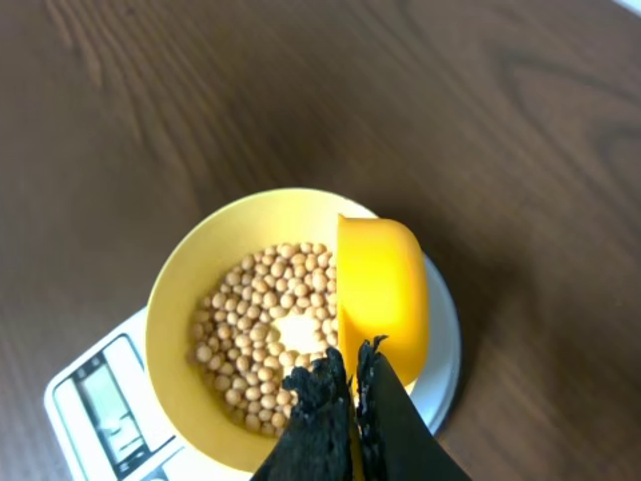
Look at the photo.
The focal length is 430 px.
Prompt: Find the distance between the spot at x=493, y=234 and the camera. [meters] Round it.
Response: Close to 0.27 meters.

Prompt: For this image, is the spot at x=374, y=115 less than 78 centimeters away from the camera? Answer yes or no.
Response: yes

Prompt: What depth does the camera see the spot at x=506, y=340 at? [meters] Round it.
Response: I'd say 0.24 meters.

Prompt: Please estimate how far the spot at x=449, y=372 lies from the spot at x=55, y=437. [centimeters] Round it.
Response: Approximately 23 centimeters.

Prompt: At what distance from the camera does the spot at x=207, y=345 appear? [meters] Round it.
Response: Roughly 0.21 meters.

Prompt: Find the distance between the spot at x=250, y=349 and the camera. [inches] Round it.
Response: 8 inches from the camera.

